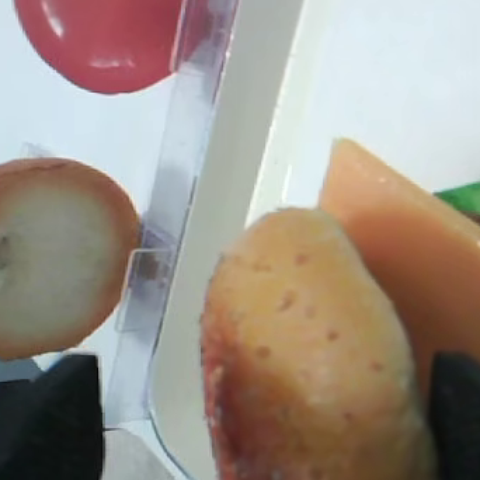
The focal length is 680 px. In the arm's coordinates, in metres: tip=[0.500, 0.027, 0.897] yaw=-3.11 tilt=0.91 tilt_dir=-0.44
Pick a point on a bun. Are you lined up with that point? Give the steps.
Bun: at (313, 461)
Where the gripper would land if lowered vertically: (264, 396)
Offset right in the image ≈ 0.017 m
Offset up in the image ≈ -0.007 m
Image right, in the arm's axes = (cos(yaw), sin(yaw)) = (cos(-3.11), sin(-3.11)) = (-1.000, -0.032)
Image up, in the arm's axes = (-sin(yaw), cos(yaw)) = (0.032, -1.000)
Move = offset right * image right + offset up * image up = 0.017 * (-1.000, -0.032) + (-0.007) * (0.032, -1.000) = (-0.017, 0.006) m
New position = tip + move = (0.500, 0.027) + (-0.017, 0.006) = (0.483, 0.033) m
Length of the move = sqrt((-0.017)^2 + 0.006^2) = 0.018 m
Lined up (within 0.02 m)? 0.018 < 0.02, so yes
